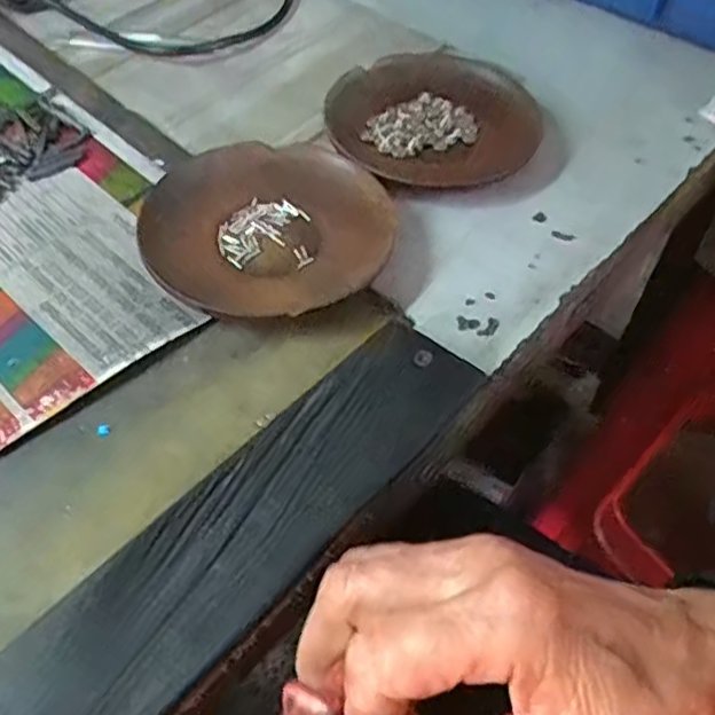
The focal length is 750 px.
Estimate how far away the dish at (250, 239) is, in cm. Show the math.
Edge pixels: (136, 230), (396, 230)
Physical size ≈ 12.2 cm
Size in the image = 396 - 136 = 260 px
Distance from the camera = focal length · physical size / size in the image = 750 · 12.2 / 260 = 35.2 cm
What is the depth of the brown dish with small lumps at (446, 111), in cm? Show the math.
Edge pixels: (324, 119), (542, 119)
Physical size ≈ 11.8 cm
Size in the image = 542 - 324 = 218 px
Distance from the camera = focal length · physical size / size in the image = 750 · 11.8 / 218 = 40.6 cm
